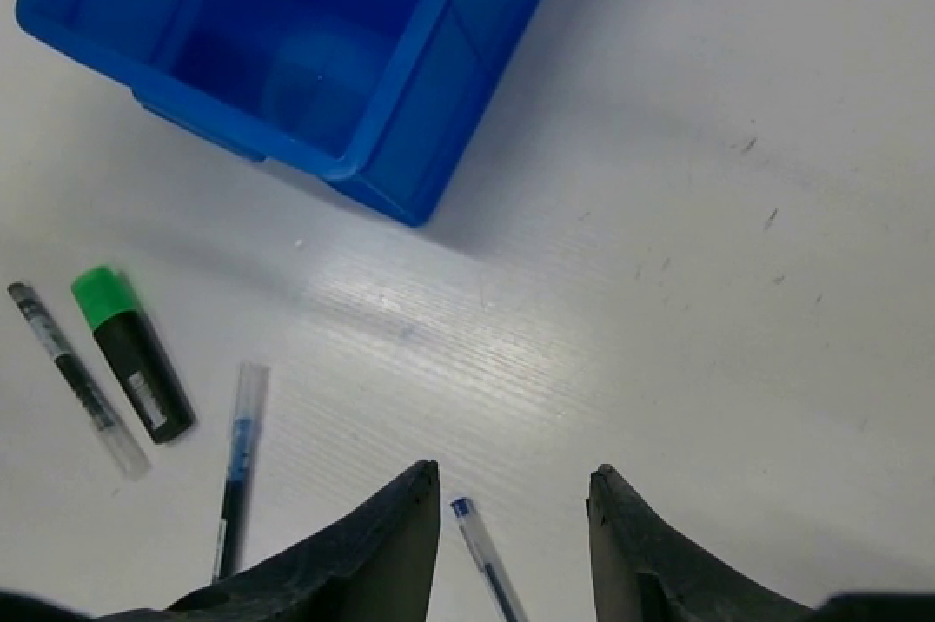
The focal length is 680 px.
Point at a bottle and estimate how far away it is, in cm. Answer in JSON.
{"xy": [131, 348], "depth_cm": 36.9}
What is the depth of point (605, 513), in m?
0.115
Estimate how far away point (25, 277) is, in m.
0.405
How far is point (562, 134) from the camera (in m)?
0.339
